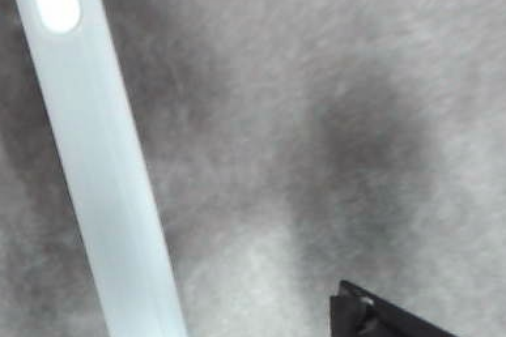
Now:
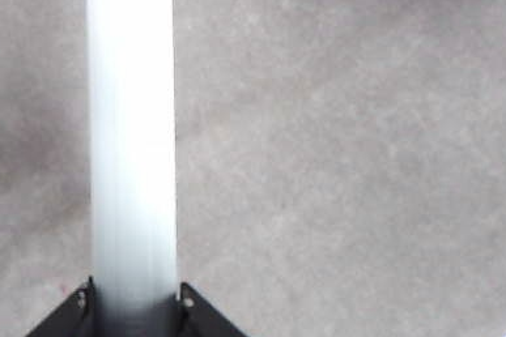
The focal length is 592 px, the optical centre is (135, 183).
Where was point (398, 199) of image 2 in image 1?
out of view
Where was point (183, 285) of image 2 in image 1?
on the gripper
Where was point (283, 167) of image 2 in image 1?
out of view
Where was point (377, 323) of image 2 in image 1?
out of view
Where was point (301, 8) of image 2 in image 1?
out of view
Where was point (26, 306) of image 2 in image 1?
out of view
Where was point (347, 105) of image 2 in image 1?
out of view
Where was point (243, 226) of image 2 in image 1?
out of view
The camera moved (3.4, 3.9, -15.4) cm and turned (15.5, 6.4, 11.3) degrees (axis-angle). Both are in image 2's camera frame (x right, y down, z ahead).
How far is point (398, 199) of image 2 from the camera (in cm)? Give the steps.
Match in image 1: out of view, so can't triangulate
Depth by eye ≈ 32.1 cm
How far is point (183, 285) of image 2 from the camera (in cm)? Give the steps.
Match in image 1: it moves with the camera, so can't triangulate
Depth by eye ≈ 13.4 cm
